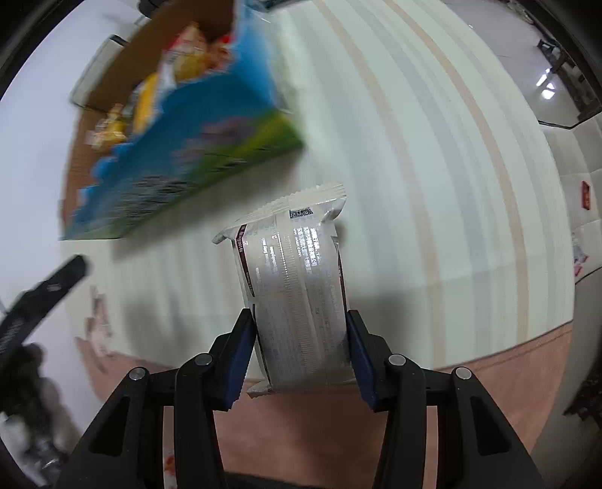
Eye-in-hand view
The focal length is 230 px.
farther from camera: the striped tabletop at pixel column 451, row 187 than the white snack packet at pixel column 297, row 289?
yes

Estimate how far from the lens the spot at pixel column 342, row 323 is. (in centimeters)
I'd estimate 10.0 centimeters.

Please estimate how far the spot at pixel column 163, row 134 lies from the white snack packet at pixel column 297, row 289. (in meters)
Approximately 0.111 meters.

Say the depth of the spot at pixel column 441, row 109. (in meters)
I'd estimate 0.137 meters.

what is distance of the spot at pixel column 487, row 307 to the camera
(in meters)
Depth: 0.133 meters.

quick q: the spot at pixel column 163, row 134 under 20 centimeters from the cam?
yes

